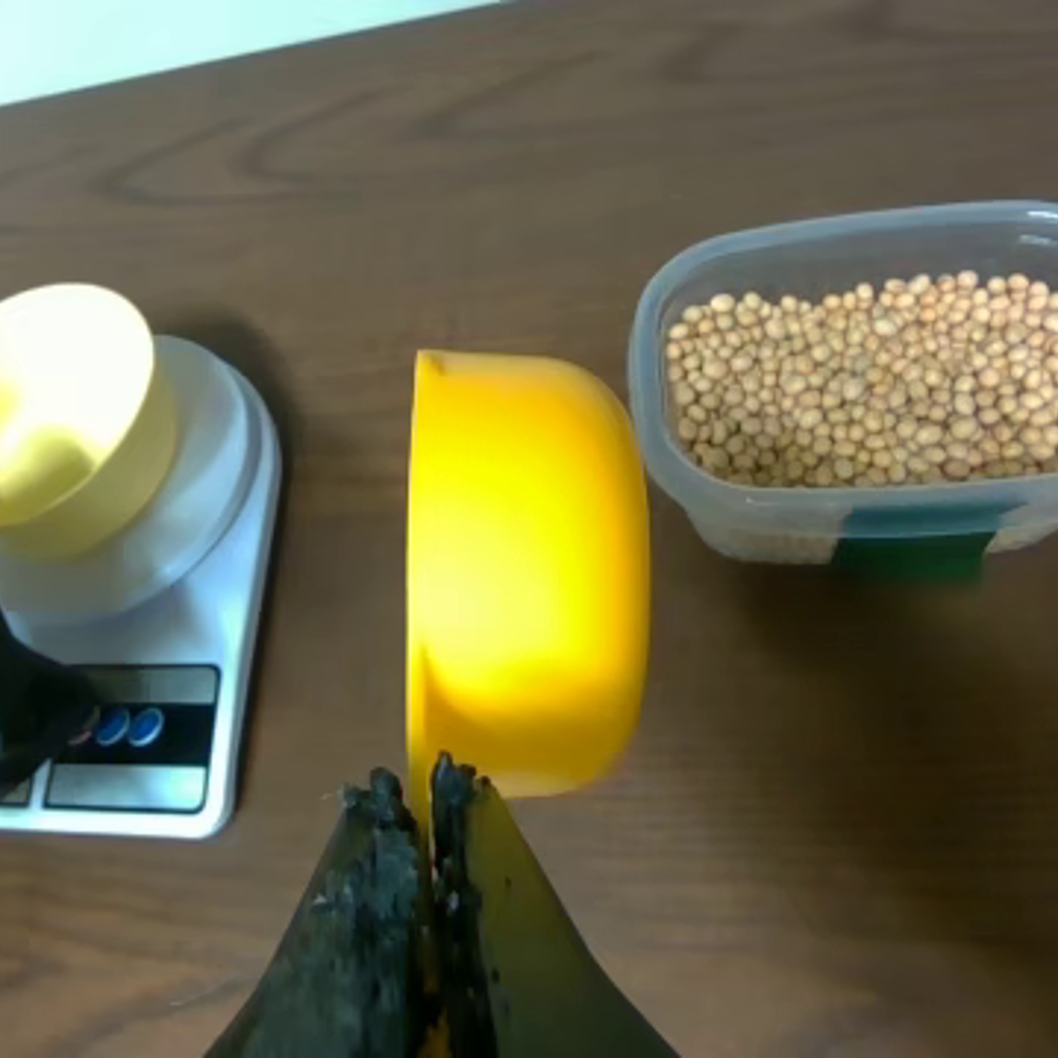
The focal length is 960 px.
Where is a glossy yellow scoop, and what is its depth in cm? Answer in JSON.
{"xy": [527, 524], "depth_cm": 10.8}
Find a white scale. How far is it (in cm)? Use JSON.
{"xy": [142, 612], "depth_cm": 38.1}
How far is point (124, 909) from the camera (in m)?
0.346
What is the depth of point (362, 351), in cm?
45.3
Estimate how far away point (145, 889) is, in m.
0.348
